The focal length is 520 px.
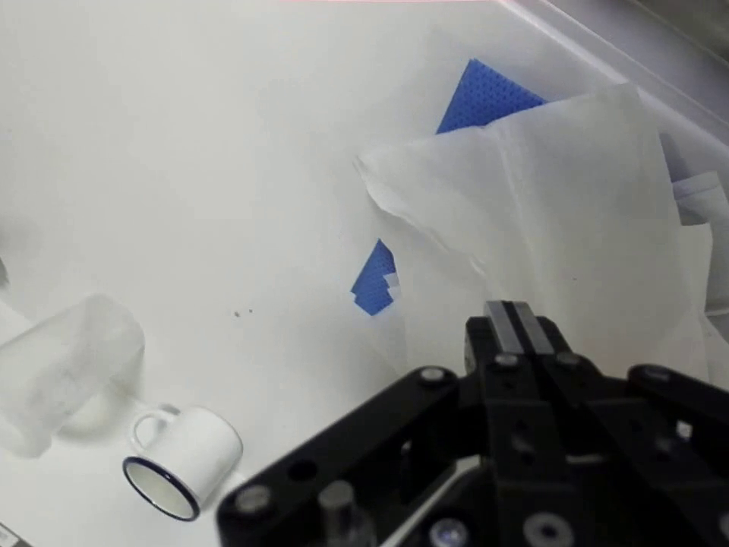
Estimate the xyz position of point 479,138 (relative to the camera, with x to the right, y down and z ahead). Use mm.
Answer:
(58, -67, 255)

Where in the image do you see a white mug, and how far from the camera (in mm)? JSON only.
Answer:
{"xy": [189, 456], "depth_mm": 528}

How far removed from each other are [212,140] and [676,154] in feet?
0.912

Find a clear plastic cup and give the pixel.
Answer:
[49, 372]

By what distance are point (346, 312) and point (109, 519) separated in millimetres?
377

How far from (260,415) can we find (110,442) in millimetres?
197

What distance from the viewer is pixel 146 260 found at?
47.1 centimetres

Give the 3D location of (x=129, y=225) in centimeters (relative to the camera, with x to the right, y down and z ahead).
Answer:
(-19.5, -4.0, 45.3)

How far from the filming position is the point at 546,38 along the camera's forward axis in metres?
0.229

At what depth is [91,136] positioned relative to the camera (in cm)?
41.2

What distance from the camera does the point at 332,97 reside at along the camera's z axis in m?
0.296

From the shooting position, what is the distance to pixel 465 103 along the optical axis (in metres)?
0.254

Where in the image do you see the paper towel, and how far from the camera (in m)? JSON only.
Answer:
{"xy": [580, 190], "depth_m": 0.248}

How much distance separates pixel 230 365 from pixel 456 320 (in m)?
0.259

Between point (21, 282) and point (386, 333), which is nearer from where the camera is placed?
point (386, 333)

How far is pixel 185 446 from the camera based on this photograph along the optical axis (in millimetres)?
534

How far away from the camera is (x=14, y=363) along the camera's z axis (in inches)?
18.17

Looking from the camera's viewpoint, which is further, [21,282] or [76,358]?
[21,282]

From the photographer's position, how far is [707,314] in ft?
0.820

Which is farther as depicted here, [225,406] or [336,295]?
[225,406]
